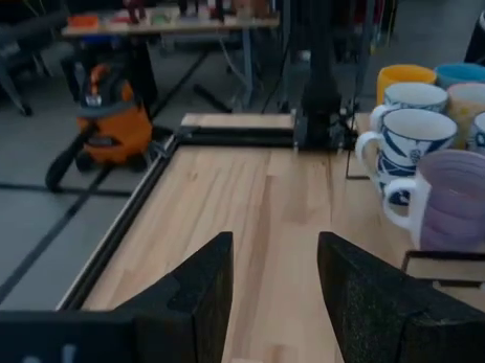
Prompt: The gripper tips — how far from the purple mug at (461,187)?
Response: That's about 11.9 inches.

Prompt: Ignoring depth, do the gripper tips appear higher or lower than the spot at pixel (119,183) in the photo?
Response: In the photo, the gripper tips appear lower than the spot at pixel (119,183).

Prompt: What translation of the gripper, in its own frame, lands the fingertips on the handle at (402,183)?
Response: Go 5.8 inches to the right, 2.2 inches down and 9.4 inches forward.

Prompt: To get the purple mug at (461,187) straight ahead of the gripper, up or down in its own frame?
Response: It's down.

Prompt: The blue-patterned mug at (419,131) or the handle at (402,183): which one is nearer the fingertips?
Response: That's the handle.

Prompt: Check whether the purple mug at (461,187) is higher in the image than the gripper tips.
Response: Yes.

